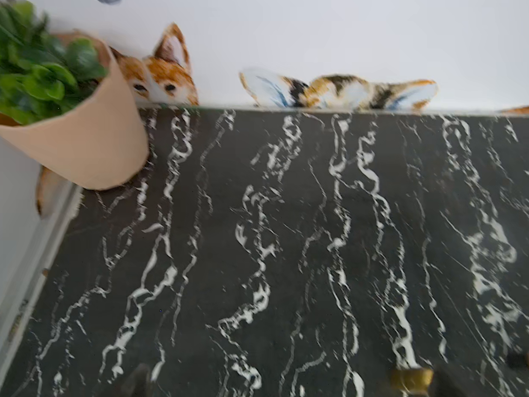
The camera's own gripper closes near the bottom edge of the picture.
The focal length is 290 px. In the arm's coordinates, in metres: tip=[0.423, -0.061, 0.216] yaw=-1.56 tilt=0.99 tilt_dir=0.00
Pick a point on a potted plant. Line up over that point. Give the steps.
Potted plant: pixel (71, 144)
Spot straight below the gripper: (290, 388)
Error right in the picture: about -0.222 m
Error up in the picture: about 0.199 m
Picture right, in the arm's axes = (cos(yaw), sin(yaw)) = (cos(-1.56), sin(-1.56)) = (0.011, -1.000)
Picture up, in the arm's axes = (-sin(yaw), cos(yaw)) = (1.000, 0.011)
Move = error right * picture right + error up * picture up = -0.222 * (0.011, -1.000) + 0.199 * (1.000, 0.011) = (0.197, 0.224) m
Target = tip + move = (0.423, -0.061) + (0.197, 0.224) = (0.620, 0.163) m
Length of the move = sqrt(0.197^2 + 0.224^2) = 0.298 m
Lined up to begin with (within 0.02 m)? 0.298 >= 0.02, so no
